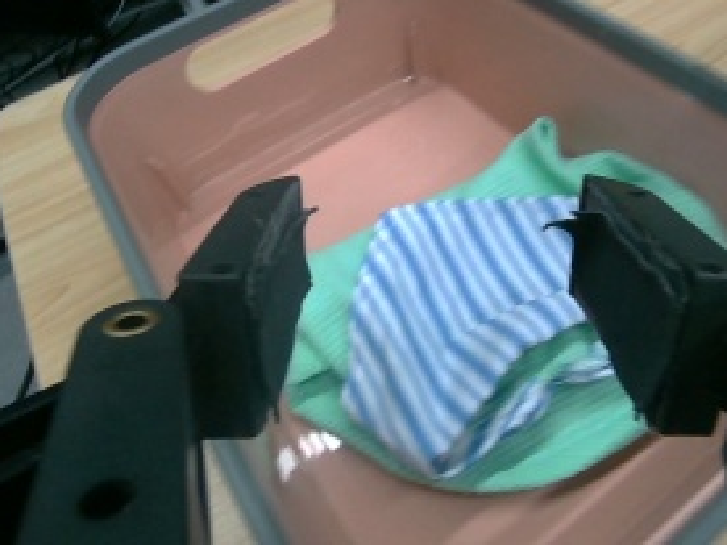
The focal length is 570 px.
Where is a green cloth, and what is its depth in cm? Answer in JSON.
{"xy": [588, 425], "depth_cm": 20.6}
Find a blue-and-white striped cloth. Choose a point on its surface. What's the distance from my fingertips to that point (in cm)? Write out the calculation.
Where the fingertips would meet: pixel (451, 239), depth: about 11.2 cm
Blue-and-white striped cloth: pixel (459, 301), depth: about 22.0 cm
Forward = object depth - fingertip depth = 22.0 - 11.2 = 10.8 cm
Right of the fingertips: about 1.3 cm
Down from the fingertips: about 2.6 cm
Straight-line distance = sqrt(forward^2 + right^2 + down^2) = sqrt(10.8^2 + 1.3^2 + 2.6^2) = 11.2 cm
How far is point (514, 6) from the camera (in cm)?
25.5
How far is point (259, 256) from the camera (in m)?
0.082
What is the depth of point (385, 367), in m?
0.204
